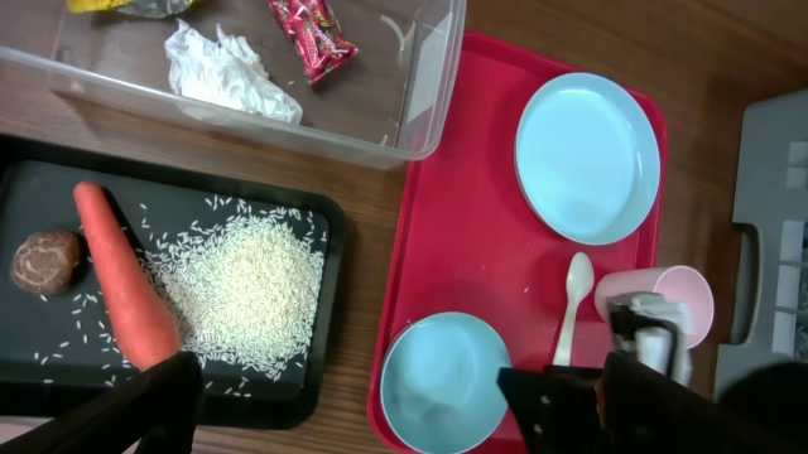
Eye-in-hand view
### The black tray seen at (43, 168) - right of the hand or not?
no

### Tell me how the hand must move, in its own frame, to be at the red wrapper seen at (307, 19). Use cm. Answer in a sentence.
Move the gripper 8.4 centimetres left, 7.9 centimetres up and 32.2 centimetres forward.

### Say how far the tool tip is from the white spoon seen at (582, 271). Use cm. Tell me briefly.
I estimate 39.1 centimetres.

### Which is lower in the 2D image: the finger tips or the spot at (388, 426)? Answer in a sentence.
The spot at (388, 426) is lower in the 2D image.

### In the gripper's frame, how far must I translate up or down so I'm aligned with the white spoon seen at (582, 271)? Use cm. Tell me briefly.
Move 16.2 centimetres down.

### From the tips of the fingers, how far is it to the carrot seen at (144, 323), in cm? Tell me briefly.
27.5 centimetres in a straight line.

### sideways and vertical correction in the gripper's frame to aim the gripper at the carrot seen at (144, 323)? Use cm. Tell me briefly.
Shift 18.8 centimetres left and 11.9 centimetres down.

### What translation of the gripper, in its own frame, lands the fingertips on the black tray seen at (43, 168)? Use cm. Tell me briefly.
Move 27.8 centimetres left, 2.3 centimetres down and 22.9 centimetres forward.

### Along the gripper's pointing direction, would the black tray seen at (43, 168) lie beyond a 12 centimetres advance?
yes

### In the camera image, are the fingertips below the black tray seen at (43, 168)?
Yes.

